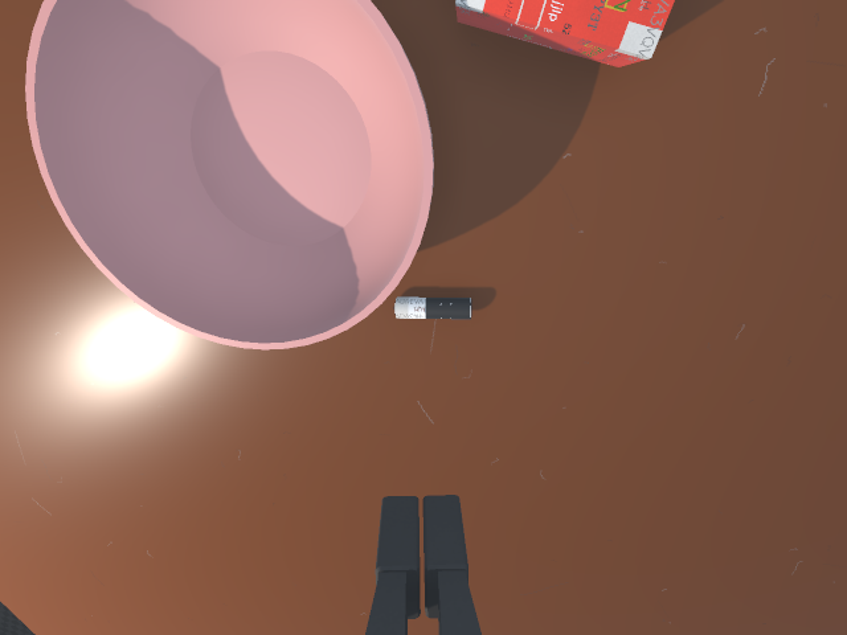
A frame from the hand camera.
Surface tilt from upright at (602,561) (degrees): 90
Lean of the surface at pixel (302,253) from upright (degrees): 53
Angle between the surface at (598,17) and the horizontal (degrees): 0
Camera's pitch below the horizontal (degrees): 65
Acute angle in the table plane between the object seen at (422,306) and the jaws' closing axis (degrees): 1
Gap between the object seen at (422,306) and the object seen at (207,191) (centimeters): 3.2
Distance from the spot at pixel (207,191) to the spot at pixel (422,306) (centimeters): 15.4
